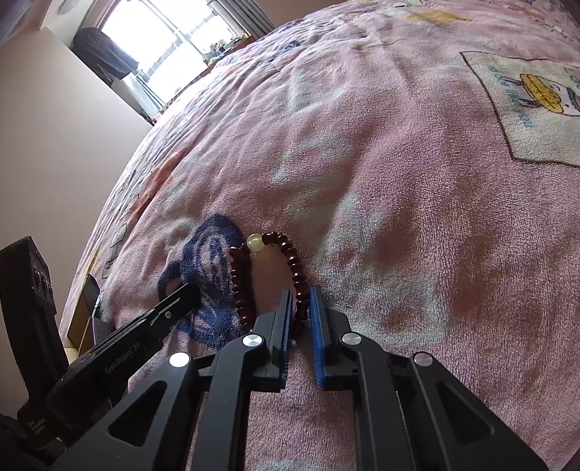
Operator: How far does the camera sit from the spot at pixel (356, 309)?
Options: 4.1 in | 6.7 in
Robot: 4.1 in
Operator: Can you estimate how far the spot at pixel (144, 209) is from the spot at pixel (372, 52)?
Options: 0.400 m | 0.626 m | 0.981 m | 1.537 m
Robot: 0.400 m
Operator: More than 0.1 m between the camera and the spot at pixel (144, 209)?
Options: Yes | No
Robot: Yes
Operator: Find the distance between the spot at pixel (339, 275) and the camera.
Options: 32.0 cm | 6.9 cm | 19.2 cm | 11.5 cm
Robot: 11.5 cm
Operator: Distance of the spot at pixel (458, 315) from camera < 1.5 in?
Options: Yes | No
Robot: No
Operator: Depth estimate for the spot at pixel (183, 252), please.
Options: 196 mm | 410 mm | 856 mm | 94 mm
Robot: 196 mm
